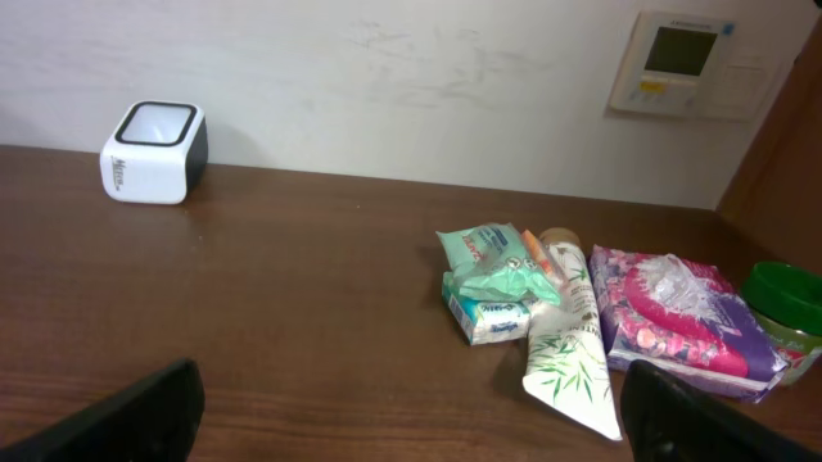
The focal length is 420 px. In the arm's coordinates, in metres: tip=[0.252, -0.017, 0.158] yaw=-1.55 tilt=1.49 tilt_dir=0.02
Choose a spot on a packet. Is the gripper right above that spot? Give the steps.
Packet: at (497, 275)
Where the gripper would land: below the picture
Error right in the picture ≈ 0.083 m
Error up in the picture ≈ 0.212 m
Picture right, in the arm's axes = (cos(yaw), sin(yaw)) = (cos(-1.55), sin(-1.55)) = (0.021, -1.000)
Picture up, in the arm's axes = (-sin(yaw), cos(yaw)) = (1.000, 0.021)
Move = error right × picture right + error up × picture up = 0.083 × (0.021, -1.000) + 0.212 × (1.000, 0.021) = (0.214, -0.079) m
New position = tip + move = (0.252, -0.017) + (0.214, -0.079) = (0.466, -0.096) m
Distance to move = √(0.214² + (-0.079)²) = 0.228 m
Lined up (within 0.02 m)? 0.228 ≥ 0.02, so no
